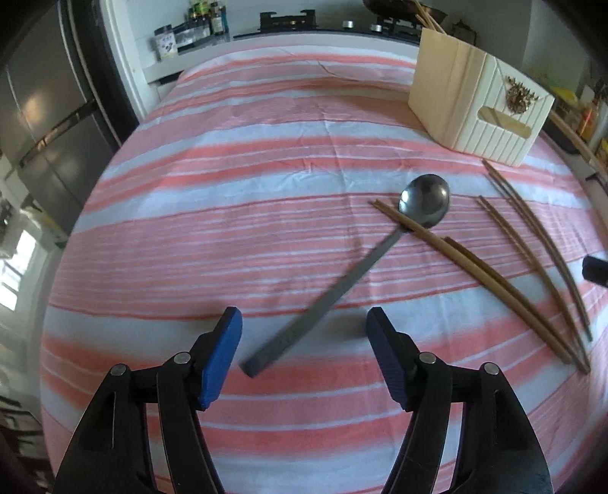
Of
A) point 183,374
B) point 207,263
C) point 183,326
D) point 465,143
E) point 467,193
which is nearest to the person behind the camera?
point 183,374

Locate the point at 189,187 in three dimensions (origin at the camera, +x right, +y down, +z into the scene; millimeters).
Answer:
(-95, -54, 176)

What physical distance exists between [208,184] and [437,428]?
0.667ft

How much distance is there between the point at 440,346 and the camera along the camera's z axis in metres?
0.109

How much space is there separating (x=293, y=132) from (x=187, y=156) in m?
0.107

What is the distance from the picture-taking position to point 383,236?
147mm

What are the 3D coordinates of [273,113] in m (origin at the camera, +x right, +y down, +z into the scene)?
(-0.033, -0.158, 0.234)

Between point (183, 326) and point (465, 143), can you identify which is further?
point (465, 143)

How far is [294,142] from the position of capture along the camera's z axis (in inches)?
7.90

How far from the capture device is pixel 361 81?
0.975 ft

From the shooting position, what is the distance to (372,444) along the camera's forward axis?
85mm

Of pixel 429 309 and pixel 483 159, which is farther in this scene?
pixel 483 159

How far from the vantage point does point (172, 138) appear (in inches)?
8.77

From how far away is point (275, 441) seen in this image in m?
0.088

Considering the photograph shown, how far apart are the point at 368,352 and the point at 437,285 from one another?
0.062 meters

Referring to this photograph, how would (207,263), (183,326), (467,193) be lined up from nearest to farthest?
(183,326)
(207,263)
(467,193)

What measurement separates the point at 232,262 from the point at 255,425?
96 mm

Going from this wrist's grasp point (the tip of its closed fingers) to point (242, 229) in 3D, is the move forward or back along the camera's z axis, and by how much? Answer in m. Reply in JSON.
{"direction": "forward", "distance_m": 0.022}

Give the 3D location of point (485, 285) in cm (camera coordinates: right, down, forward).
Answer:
(12.7, 2.4, 12.5)

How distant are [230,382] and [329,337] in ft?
0.191

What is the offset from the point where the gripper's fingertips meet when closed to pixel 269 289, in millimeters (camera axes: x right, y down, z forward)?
(-18, -13, 1)

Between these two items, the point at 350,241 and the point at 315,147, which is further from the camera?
the point at 315,147

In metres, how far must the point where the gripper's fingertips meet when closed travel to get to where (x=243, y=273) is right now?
0.041

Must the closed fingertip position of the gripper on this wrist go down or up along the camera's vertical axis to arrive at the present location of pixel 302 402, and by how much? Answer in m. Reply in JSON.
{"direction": "down", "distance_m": 0.040}

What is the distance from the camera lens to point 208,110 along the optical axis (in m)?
0.255

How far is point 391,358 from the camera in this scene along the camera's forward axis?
0.262ft

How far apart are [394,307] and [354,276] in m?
0.029
